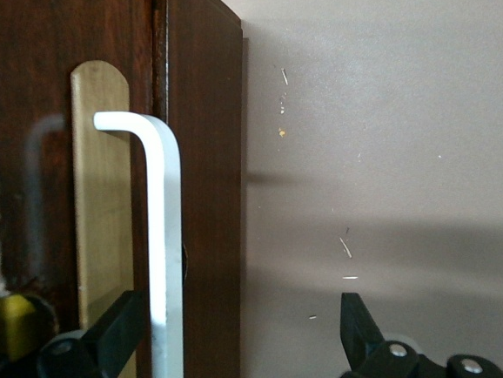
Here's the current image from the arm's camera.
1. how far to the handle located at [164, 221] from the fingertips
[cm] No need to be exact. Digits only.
6
